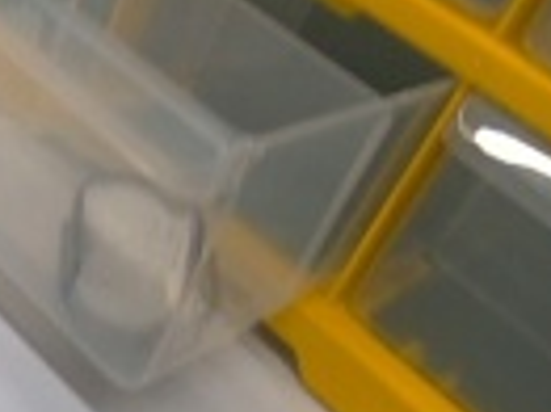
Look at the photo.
- Looking at this photo, would you say the pulled-out drawer at (140, 153) is nearer to the camera than pixel (2, 300)? (yes/no)
= Yes
- What depth would a depth sensor at the camera report for pixel (317, 203) (mm)?
= 240
- Find out if pixel (527, 128) is farther than 400 millimetres from the camera
(yes/no)
= No
- I need to know if pixel (363, 203) is closer than 100 millimetres to the camera. (yes/no)
= No
- What's the range from the camera to pixel (511, 388) (mm)?
= 269
- Find the distance between pixel (321, 195) and the camera. Measure in mm.
= 238
- What's the z-distance of pixel (389, 81) from the camera (mm)?
= 274
- Next, the distance between pixel (527, 128) and pixel (317, 203). Measure in mm.
= 58
